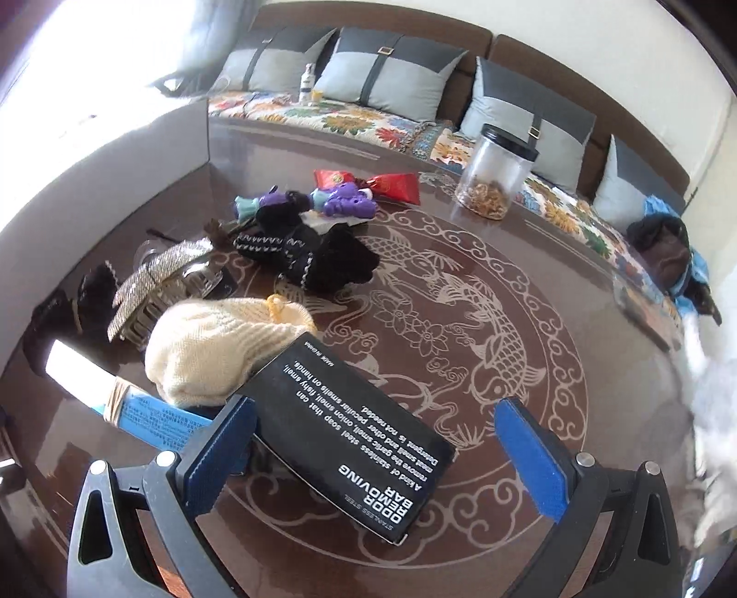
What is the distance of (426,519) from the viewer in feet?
0.423

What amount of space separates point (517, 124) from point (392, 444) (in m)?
1.192

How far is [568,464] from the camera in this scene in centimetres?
6.1

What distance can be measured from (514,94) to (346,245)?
1.168 m

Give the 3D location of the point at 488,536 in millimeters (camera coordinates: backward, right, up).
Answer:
(-124, 71, -136)

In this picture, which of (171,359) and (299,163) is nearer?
(171,359)

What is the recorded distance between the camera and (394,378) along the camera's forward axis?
18.1 cm

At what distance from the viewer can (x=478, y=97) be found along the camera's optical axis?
0.826 m

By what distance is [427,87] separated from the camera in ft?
2.750

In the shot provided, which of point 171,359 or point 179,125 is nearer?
point 171,359

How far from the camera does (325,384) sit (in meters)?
0.132

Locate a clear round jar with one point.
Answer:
[494, 174]

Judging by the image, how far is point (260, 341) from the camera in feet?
0.453

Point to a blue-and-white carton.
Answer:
(133, 405)

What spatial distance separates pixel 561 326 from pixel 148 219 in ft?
1.514

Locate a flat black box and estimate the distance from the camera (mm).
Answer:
[354, 441], 119 mm

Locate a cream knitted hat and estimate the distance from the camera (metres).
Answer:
[216, 340], 0.117 metres

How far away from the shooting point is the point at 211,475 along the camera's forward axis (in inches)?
2.67

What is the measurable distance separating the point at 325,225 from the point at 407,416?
176 mm

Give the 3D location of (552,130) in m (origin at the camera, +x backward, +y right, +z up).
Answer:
(-0.783, 0.716, 0.743)

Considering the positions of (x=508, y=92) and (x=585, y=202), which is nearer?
(x=508, y=92)
